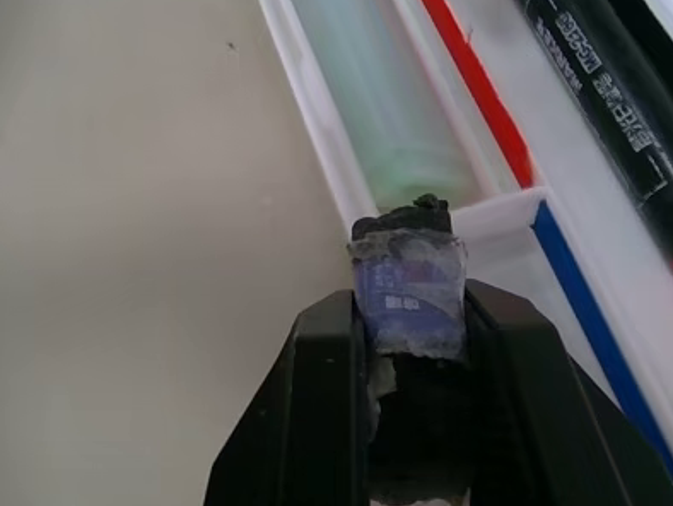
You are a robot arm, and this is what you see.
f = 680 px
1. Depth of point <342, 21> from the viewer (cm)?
Along the camera's viewing axis, point <342, 21> is 14.3 cm out.
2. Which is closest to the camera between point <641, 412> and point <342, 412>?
Of point <641, 412> and point <342, 412>, the lower depth value goes to point <342, 412>.
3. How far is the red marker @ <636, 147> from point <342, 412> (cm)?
distance from the red marker @ <636, 147> to point <342, 412> is roughly 10.5 cm
